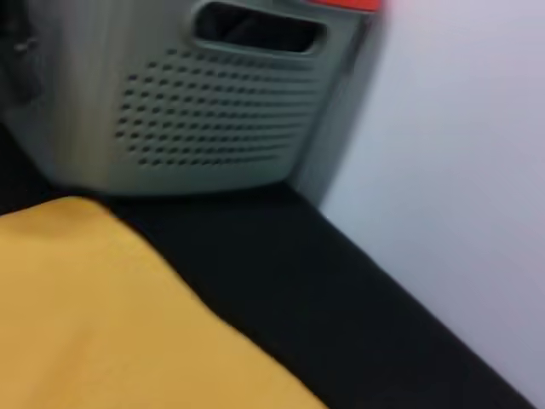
Find how much deeper the surface at (326, 91) is than the perforated box wall located at (222, 112) in this image. Measure in centimetres. No need to be exact. Spell it out. six centimetres
Which has the larger distance to the camera, the towel located at (94, 316) or the surface at (470, 76)? the surface at (470, 76)
Compared to the surface at (83, 112), how much farther from the lens is the surface at (446, 285) in centimetres? No need to be exact. Spell it out. six centimetres
Which is more close to camera, the surface at (259, 49) or the surface at (163, 306)? the surface at (163, 306)
depth from camera for the surface at (400, 53)
Measure in centimetres. No need to be exact. Spell it out. forty-one centimetres
How far apart, point to point, are the towel located at (94, 316) and the perforated box wall located at (222, 112) in centimetres? No need to be exact. Spell it out. seventeen centimetres
